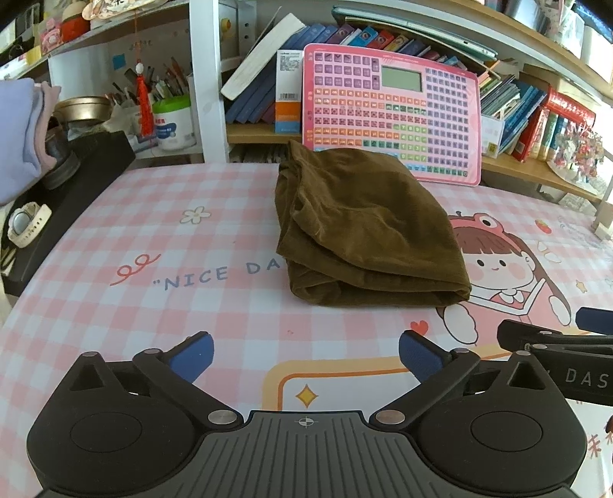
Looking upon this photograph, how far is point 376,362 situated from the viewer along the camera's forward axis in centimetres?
20.5

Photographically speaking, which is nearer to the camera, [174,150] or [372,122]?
[372,122]

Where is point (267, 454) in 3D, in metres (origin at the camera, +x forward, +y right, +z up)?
(0.047, -0.008, -0.037)

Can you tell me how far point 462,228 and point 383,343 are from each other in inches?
8.65

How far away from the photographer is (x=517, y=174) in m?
0.442

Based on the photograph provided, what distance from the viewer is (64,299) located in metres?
0.225

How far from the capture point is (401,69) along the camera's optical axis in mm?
362

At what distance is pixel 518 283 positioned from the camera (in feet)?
0.882

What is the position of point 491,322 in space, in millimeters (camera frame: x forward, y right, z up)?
(230, 176, -56)

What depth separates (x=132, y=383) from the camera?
0.240ft

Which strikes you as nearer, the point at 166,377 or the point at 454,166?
the point at 166,377

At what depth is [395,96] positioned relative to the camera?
37.7cm

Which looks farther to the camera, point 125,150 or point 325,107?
point 125,150

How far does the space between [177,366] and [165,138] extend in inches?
20.44

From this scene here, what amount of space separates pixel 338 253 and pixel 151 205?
285 millimetres

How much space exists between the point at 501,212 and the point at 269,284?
383 mm

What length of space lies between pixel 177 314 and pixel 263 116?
393 millimetres

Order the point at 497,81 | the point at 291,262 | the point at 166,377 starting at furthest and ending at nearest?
1. the point at 497,81
2. the point at 291,262
3. the point at 166,377

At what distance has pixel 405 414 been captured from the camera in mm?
58

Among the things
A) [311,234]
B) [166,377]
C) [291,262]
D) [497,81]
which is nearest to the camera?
[166,377]

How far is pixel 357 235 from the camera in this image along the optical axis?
22.9 centimetres

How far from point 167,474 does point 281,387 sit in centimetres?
15.9

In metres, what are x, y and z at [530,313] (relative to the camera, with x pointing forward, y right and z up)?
(0.237, 0.239, -0.053)
